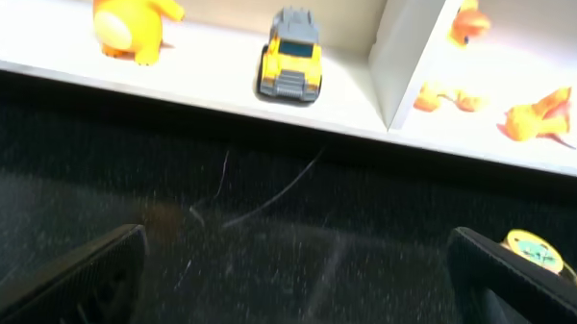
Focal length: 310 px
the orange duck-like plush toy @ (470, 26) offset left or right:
18.5 centimeters right
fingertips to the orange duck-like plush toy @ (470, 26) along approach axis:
29.1 centimeters
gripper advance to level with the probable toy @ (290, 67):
22.4 centimeters
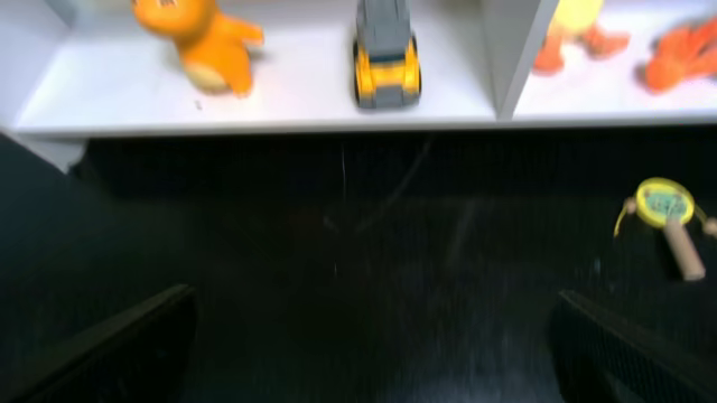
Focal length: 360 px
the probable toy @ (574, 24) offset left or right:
19.0 centimeters right
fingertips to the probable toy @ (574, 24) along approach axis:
32.1 centimeters
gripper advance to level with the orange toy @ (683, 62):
29.1 centimeters
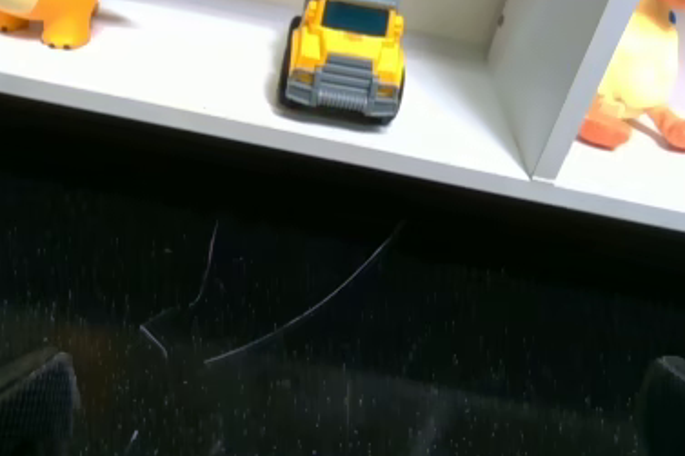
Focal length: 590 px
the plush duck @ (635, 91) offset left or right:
17.1 centimeters right
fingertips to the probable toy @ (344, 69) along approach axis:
21.6 centimeters
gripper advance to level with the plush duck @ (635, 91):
29.1 centimeters
